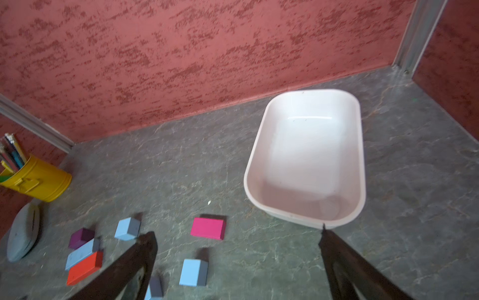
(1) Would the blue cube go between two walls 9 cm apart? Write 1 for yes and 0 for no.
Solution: 1
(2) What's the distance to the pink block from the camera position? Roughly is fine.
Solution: Looks like 30 cm.
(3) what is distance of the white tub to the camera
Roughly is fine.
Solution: It's roughly 34 cm from the lens.
